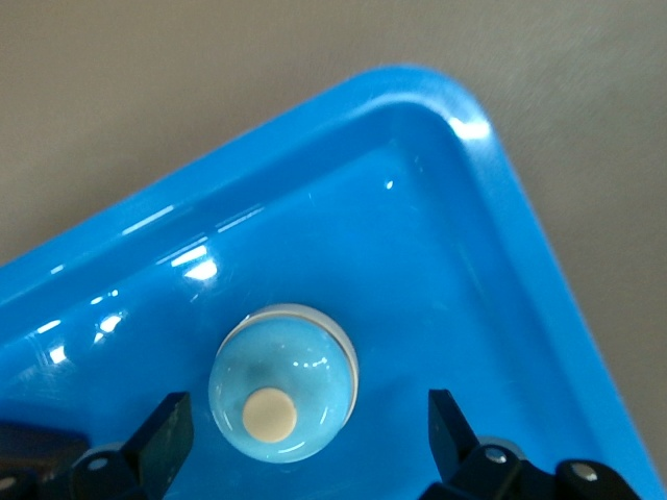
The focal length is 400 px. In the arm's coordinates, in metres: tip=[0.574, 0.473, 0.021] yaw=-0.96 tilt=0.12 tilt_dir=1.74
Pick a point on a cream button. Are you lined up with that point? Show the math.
Cream button: pixel (269, 410)
Spot straight below the gripper: (309, 398)
Gap right in the picture: about -0.012 m
Gap up in the picture: about 0.004 m
Picture right, in the arm's axes = (cos(yaw), sin(yaw)) = (cos(-0.96), sin(-0.96)) = (0.574, -0.819)
Picture up, in the arm's axes = (-sin(yaw), cos(yaw)) = (0.819, 0.574)
Move = gap right * picture right + gap up * picture up = -0.012 * (0.574, -0.819) + 0.004 * (0.819, 0.574) = (-0.004, 0.012) m
New position = tip + move = (0.574, 0.473) + (-0.004, 0.012) = (0.570, 0.485) m
Length of the move = sqrt((-0.004)^2 + 0.012^2) = 0.013 m
Lined up (within 0.02 m)? 0.013 < 0.02, so yes
